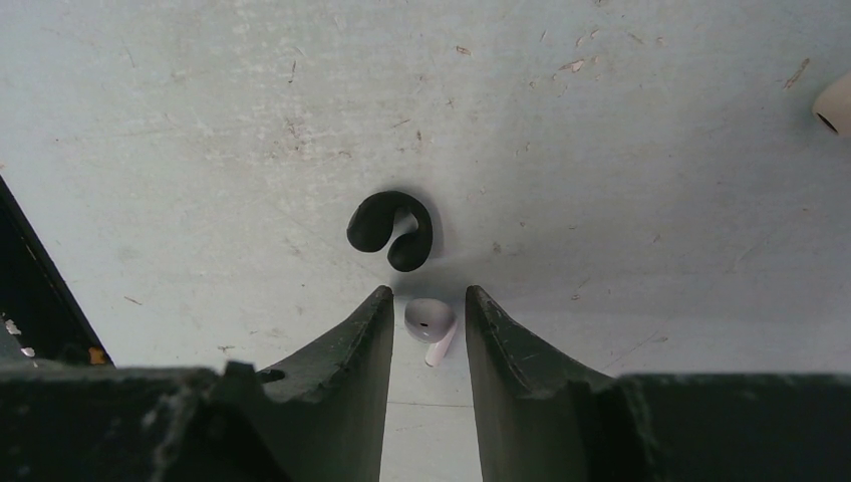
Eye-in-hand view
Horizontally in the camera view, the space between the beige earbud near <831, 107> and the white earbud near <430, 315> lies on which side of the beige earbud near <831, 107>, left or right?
left
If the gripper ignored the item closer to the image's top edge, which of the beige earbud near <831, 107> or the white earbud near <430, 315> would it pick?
the white earbud
